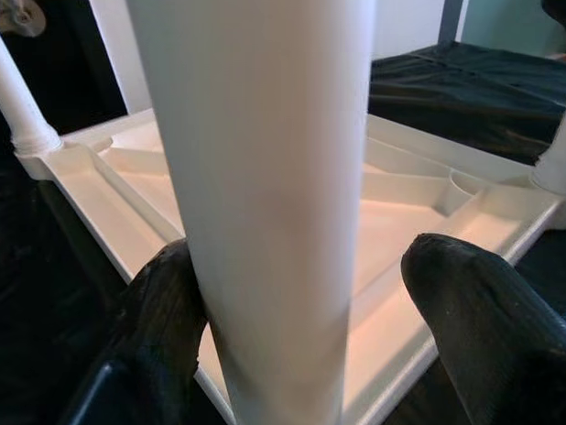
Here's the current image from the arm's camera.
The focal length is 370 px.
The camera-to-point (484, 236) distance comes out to 28.0 cm.
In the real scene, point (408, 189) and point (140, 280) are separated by 28.9 cm, point to point.
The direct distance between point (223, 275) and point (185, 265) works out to 1.1 cm.
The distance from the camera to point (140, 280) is 7.3 cm.
